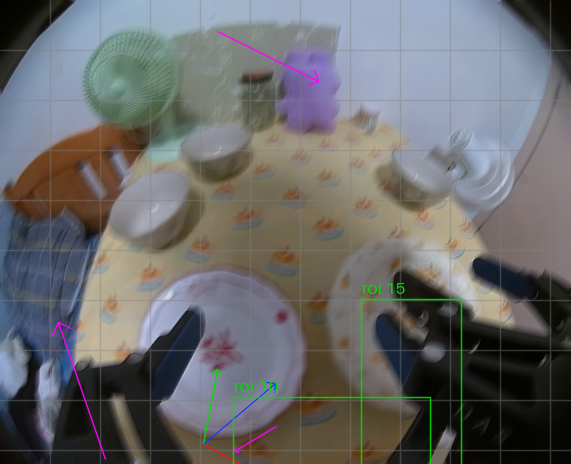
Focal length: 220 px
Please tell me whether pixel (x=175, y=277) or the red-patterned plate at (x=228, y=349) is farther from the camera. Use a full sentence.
Comparing the red-patterned plate at (x=228, y=349) and pixel (x=175, y=277), the more distant object is pixel (x=175, y=277).
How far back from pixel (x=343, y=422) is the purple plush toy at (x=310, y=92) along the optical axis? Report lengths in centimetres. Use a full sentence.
Taking pixel (x=343, y=422) as the reference, the purple plush toy at (x=310, y=92) is farther away by 22.5 cm.
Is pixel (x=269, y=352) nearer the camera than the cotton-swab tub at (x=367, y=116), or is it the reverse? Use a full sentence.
Of pixel (x=269, y=352) and the cotton-swab tub at (x=367, y=116), the one in front from the camera's view is pixel (x=269, y=352).
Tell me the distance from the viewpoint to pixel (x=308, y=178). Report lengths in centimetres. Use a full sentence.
The distance from the camera to pixel (x=308, y=178) comes out to 37.2 cm.
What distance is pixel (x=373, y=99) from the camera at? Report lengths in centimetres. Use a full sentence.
The camera sees pixel (x=373, y=99) at a depth of 49.7 cm.
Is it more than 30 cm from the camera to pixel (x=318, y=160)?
Yes
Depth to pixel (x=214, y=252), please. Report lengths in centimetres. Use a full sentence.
Along the camera's viewing axis, pixel (x=214, y=252) is 28.4 cm out.
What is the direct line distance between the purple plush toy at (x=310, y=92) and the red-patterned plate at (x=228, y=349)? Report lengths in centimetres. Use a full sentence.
The real-world distance between the purple plush toy at (x=310, y=92) and the red-patterned plate at (x=228, y=349) is approximately 50.5 cm.
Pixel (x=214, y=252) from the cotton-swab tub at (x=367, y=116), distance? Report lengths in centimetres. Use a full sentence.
The 3D distance between pixel (x=214, y=252) and the cotton-swab tub at (x=367, y=116) comes to 49.2 cm.
